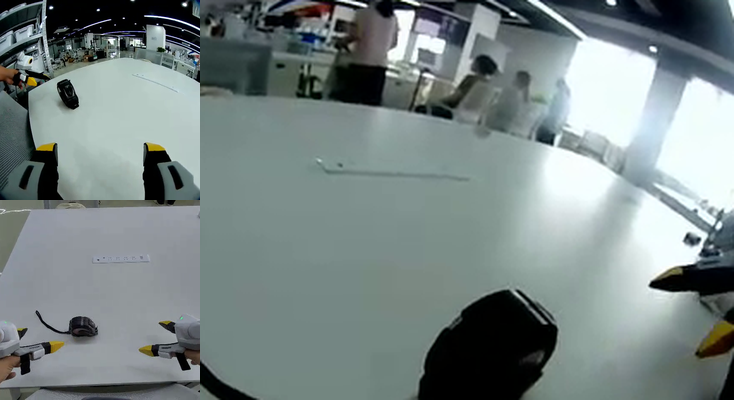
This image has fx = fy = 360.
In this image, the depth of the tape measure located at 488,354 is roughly 19.0 centimeters.
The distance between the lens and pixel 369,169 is 60.0 centimeters.
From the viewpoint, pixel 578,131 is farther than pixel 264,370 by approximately 525.9 centimeters.
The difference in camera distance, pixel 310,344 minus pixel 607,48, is -495.7 centimeters.
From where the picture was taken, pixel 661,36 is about 440.2 centimeters away.
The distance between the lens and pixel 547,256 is 51.8 centimeters.
